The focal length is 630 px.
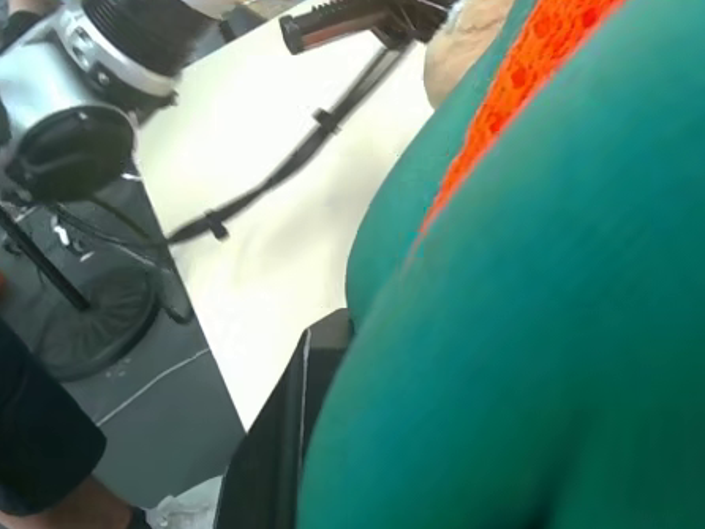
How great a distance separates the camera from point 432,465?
5.2cm

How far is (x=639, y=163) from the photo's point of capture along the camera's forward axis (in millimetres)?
48

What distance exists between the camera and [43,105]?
296 millimetres

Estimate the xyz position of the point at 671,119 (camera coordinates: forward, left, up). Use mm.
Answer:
(47, -24, 11)

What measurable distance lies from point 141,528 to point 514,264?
3.497ft

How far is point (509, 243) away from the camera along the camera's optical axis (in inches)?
2.00

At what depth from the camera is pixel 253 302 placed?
0.37 metres

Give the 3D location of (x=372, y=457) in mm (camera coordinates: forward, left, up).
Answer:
(54, -2, -17)

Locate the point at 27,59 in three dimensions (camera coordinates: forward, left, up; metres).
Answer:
(0.299, 0.157, 0.099)

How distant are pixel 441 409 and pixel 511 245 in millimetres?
15

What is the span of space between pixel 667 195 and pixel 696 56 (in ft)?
0.03

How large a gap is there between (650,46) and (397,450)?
0.04 m

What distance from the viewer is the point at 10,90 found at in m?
0.30

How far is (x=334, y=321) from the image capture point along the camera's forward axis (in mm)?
87

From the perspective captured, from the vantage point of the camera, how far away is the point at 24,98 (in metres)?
0.30

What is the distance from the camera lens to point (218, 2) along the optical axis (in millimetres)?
292

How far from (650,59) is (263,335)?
0.32 m
